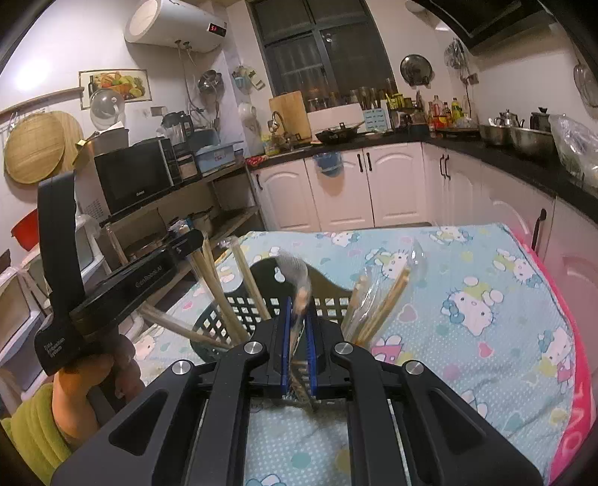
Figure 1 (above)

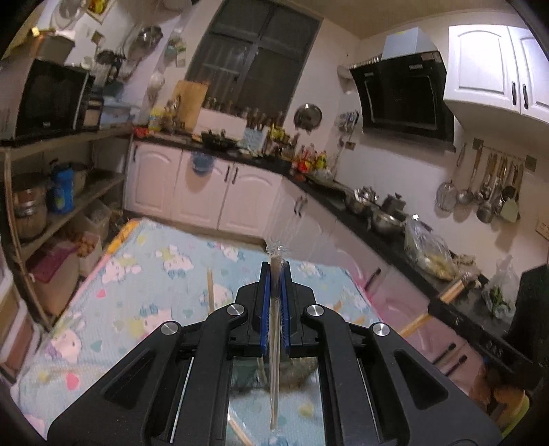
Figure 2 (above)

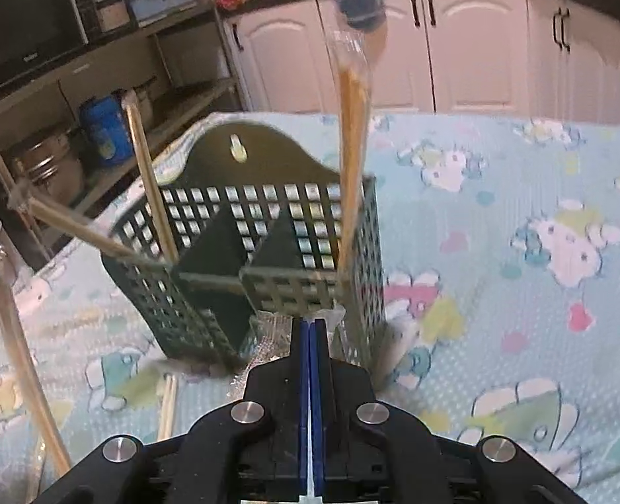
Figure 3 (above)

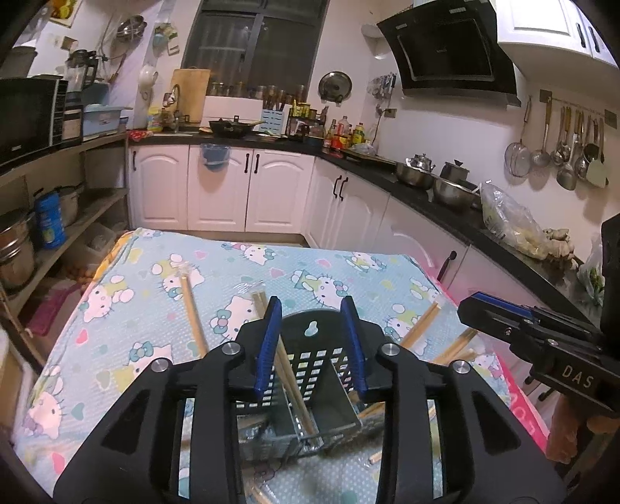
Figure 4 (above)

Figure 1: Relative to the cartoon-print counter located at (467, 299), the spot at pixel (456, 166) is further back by 51.3 centimeters.
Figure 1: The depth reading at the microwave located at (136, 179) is 78.5 centimeters.
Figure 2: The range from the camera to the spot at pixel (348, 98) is 194.9 centimeters.
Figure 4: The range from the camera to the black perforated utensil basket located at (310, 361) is 19.6 centimeters.
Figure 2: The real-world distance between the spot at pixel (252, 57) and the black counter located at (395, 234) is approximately 216.8 centimeters.
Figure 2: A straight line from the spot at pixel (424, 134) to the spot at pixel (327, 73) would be 146.3 centimeters long.
